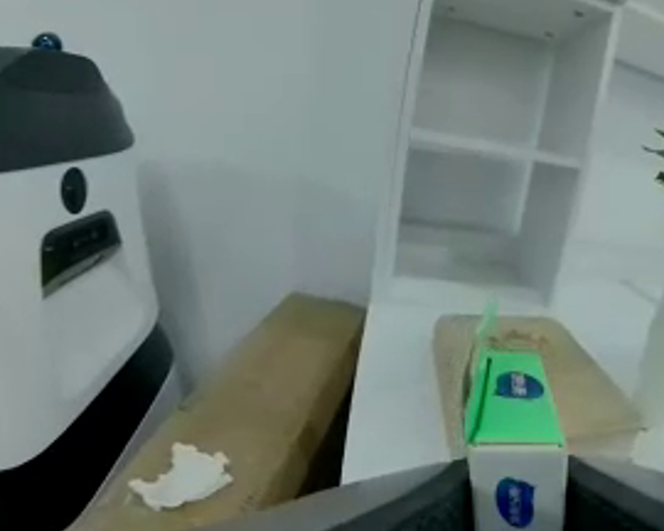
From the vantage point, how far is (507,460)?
78 mm

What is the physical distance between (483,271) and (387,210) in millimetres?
279

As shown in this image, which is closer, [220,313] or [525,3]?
[525,3]

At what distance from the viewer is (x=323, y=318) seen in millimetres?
700

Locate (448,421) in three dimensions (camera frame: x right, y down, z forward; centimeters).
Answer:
(9.3, 13.8, 30.0)

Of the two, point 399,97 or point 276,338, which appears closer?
point 399,97

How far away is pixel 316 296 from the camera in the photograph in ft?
2.607

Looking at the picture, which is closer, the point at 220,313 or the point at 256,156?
the point at 256,156

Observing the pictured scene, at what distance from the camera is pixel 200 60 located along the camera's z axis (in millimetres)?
750

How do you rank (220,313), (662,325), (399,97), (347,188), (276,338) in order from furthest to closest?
(220,313), (347,188), (276,338), (399,97), (662,325)

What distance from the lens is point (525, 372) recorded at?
107 millimetres

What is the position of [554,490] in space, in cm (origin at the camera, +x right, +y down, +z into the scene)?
(4.9, 5.7, 7.0)

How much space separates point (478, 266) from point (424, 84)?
1.239 feet

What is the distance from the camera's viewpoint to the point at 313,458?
44.7cm

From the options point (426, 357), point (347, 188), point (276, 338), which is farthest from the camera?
point (347, 188)

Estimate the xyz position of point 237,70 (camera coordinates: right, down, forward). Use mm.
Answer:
(-206, -375, 744)

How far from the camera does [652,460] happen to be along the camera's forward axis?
8.62 inches

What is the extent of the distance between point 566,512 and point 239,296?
86.0 centimetres

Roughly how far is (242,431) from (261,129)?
0.563m

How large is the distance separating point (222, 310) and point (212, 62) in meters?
0.519

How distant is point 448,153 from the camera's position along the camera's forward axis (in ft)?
2.313

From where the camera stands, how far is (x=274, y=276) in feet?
2.822

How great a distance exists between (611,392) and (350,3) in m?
0.777
